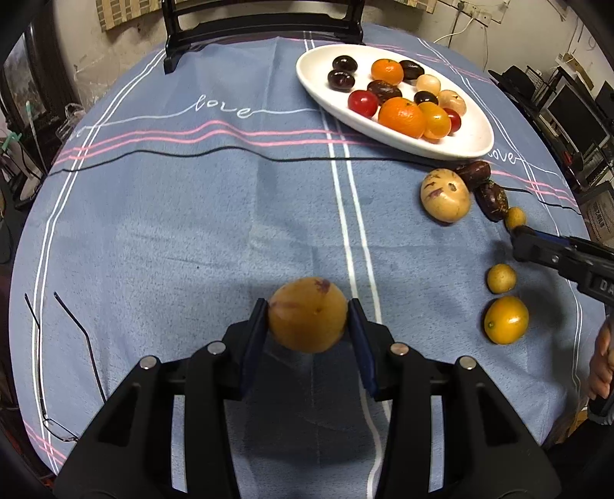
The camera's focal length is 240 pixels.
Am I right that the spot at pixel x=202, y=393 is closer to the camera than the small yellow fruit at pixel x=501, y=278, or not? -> Yes
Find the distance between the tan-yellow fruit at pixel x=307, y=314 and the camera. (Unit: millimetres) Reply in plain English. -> Measured from the camera, the tan-yellow fruit at pixel x=307, y=314 is 104 mm away.
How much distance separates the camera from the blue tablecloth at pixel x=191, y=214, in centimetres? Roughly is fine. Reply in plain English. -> The camera sees the blue tablecloth at pixel x=191, y=214 at a depth of 16 cm.
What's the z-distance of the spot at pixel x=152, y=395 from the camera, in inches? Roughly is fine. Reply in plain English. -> Relative to the camera, the spot at pixel x=152, y=395 sits at a depth of 2 in.
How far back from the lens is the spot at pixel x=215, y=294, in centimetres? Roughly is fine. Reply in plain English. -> The distance between the lens and the spot at pixel x=215, y=294 is 14 cm.
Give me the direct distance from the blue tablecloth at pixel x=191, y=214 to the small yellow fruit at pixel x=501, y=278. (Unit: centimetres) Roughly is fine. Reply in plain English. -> From the blue tablecloth at pixel x=191, y=214 to the small yellow fruit at pixel x=501, y=278 it is 25 cm.
